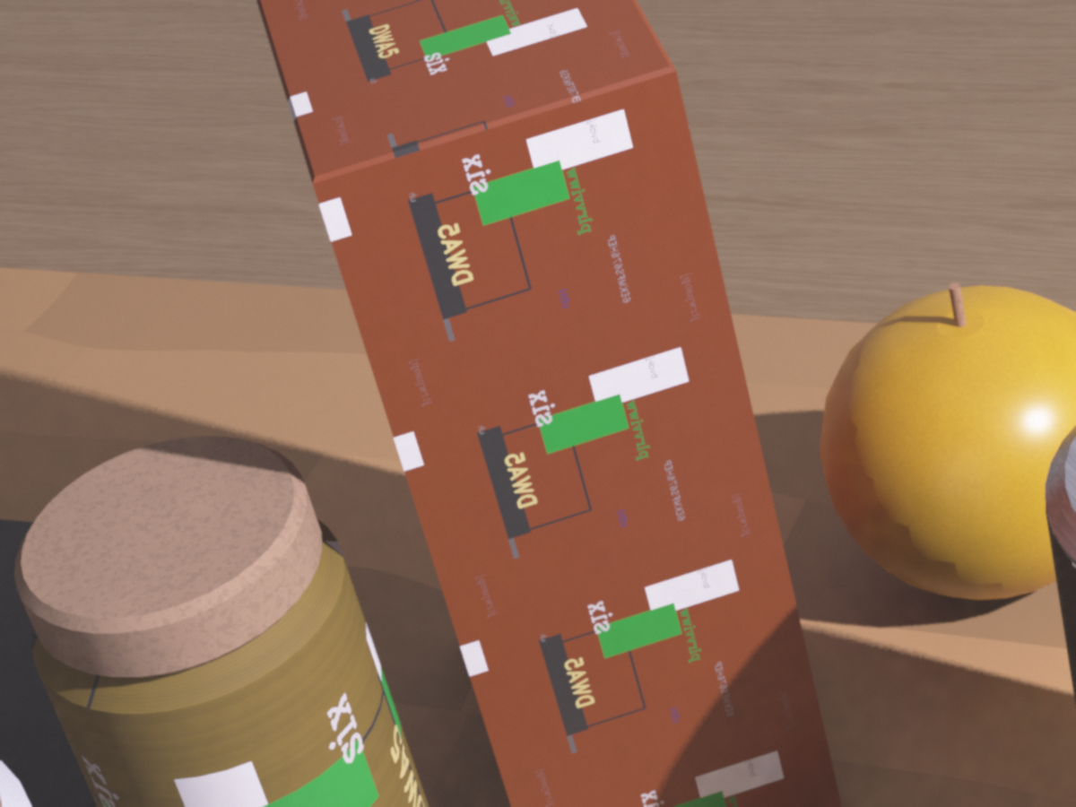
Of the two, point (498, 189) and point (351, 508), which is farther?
point (351, 508)

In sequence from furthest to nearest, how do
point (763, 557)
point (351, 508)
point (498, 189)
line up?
1. point (351, 508)
2. point (763, 557)
3. point (498, 189)

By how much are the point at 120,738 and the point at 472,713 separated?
5.29 inches

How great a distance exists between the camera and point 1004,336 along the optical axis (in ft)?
2.02

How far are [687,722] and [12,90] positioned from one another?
8.334ft

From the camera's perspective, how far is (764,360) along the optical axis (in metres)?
0.74

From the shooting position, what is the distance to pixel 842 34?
2.72 m

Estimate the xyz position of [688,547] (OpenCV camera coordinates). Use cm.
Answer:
(2.9, 2.8, 55.6)

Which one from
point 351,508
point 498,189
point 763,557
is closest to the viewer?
point 498,189

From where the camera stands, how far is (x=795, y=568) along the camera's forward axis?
67.3 centimetres

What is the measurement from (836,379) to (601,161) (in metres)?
0.15

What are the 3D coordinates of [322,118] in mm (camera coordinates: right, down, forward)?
(-39, -51, 512)

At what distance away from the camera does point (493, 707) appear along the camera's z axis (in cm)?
56.8

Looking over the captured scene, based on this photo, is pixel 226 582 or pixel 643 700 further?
pixel 643 700

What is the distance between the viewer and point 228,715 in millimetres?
535

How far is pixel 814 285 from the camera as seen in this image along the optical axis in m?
2.39

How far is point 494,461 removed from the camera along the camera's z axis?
1.756 feet

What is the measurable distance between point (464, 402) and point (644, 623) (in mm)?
68

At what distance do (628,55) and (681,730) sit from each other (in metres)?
0.15

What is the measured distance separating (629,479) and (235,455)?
79mm

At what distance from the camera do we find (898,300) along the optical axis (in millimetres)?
2342

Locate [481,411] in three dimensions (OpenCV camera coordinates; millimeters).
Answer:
(-11, 1, 528)
